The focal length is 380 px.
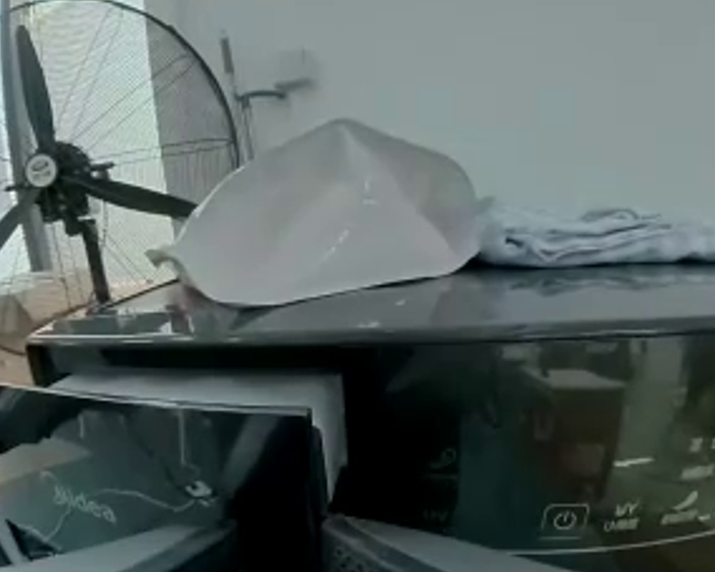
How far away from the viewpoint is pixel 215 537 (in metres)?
0.082

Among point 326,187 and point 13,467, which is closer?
point 13,467

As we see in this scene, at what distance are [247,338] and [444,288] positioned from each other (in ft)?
0.327

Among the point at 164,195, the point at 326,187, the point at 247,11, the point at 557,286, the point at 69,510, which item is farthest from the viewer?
the point at 247,11

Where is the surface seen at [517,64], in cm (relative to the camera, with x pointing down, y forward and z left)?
(-46.6, 75.3, -34.5)

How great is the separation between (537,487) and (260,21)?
987 millimetres

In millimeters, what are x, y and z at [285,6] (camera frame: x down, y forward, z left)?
(-641, 771, 138)

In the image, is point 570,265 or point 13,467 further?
point 570,265

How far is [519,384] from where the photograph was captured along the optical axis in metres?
0.124

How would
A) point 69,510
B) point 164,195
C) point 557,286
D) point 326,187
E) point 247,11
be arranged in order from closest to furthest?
point 69,510
point 557,286
point 326,187
point 164,195
point 247,11

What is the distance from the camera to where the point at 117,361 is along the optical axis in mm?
141

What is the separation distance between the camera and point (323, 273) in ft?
0.621

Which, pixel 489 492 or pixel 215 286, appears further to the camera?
pixel 215 286

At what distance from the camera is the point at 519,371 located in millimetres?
124

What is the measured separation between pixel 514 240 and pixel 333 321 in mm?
135

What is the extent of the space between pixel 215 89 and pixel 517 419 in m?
0.797

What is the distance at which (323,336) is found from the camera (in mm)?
138

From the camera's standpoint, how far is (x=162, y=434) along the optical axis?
102 millimetres

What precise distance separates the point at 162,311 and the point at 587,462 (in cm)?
19.4

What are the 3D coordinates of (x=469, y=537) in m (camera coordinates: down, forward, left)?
(0.097, 0.132, -0.048)

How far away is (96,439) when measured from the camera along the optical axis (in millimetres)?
106

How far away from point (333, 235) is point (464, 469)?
123mm

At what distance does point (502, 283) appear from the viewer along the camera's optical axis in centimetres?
18.7
